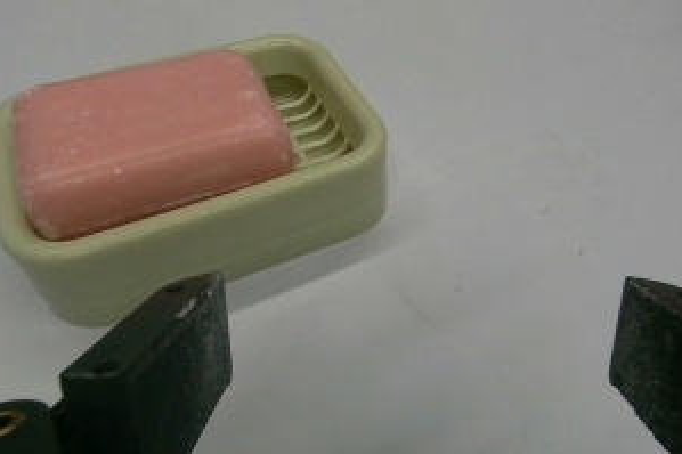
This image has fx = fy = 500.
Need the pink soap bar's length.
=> 7.3 cm.
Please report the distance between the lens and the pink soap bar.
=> 14.1 cm.
